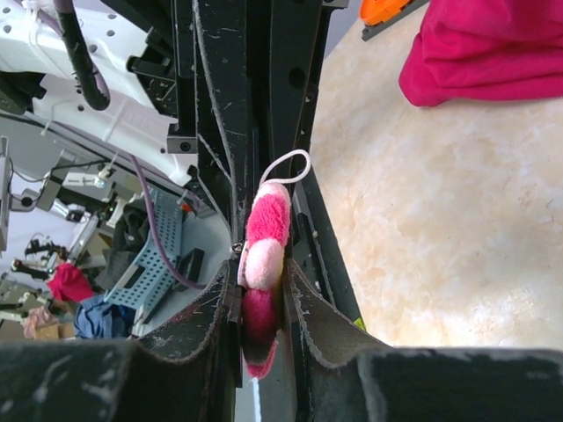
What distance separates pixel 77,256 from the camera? 117.9 inches
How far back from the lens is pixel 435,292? 12.2 inches
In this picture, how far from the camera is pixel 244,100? 6.1 inches
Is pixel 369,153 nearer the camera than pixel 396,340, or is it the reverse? pixel 396,340
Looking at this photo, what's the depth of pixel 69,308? 117.9 inches
